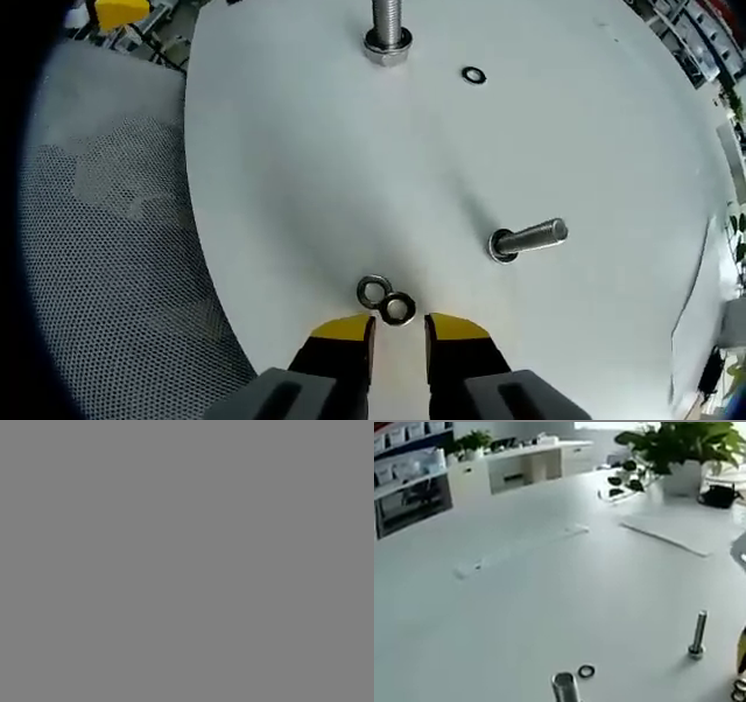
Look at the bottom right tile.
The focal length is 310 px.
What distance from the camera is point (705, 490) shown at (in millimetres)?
929

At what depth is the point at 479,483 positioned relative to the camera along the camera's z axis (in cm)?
299.1

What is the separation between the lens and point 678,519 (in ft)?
2.394

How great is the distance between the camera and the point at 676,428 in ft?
2.681

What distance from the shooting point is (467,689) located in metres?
0.317

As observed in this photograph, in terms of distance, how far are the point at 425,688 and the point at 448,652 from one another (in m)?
0.063

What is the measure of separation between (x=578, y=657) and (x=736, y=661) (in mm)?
189

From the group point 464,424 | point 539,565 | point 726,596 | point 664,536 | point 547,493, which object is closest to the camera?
point 726,596

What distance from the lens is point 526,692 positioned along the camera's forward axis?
0.996 feet

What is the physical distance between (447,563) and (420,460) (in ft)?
10.207

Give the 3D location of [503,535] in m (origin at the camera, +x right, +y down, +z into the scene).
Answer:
(-0.139, -0.069, 0.739)

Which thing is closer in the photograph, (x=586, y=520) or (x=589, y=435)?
(x=586, y=520)

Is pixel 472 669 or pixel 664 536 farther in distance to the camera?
pixel 664 536

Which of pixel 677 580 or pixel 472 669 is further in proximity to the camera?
pixel 677 580

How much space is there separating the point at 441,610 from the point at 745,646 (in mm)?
444

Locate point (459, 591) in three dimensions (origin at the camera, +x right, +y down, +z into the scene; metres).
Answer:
(-0.179, 0.044, 0.524)

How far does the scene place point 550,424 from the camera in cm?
503.8

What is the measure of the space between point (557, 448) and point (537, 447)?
0.861 feet

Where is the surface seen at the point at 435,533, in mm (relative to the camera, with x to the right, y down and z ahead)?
(-372, -101, 862)

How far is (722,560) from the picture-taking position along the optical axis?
52.2 cm

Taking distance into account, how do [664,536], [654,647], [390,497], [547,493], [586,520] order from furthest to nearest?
[390,497] > [547,493] > [586,520] > [664,536] > [654,647]

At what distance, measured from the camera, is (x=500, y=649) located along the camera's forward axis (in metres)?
0.371

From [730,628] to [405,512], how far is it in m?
4.934
